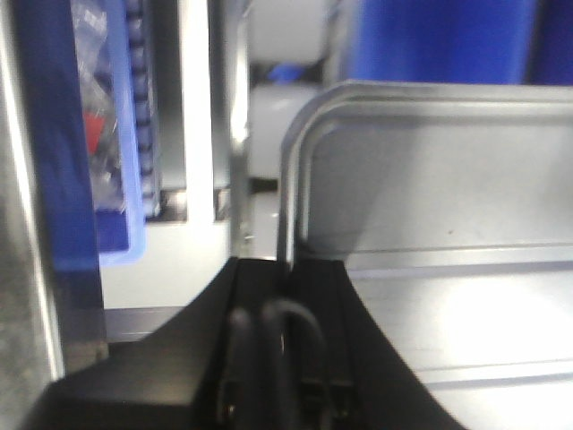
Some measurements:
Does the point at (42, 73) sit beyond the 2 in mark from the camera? Yes.
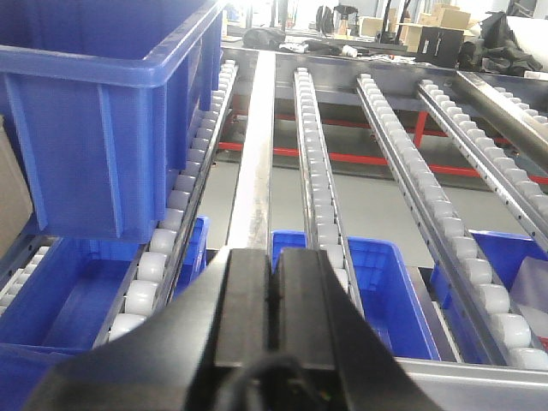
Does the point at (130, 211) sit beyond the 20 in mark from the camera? No.
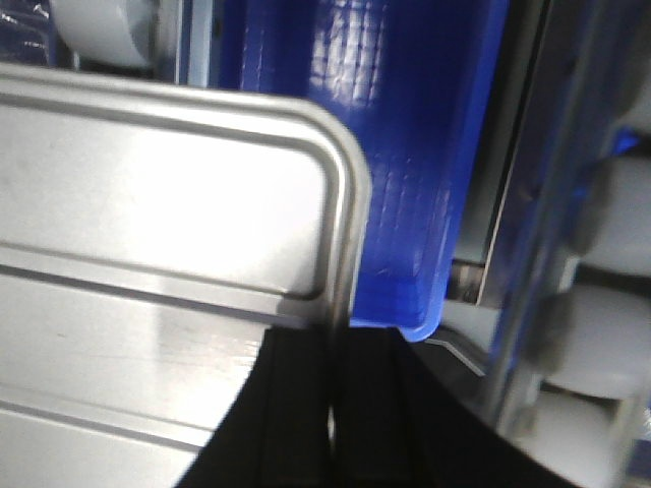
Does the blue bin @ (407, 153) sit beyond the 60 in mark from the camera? No.
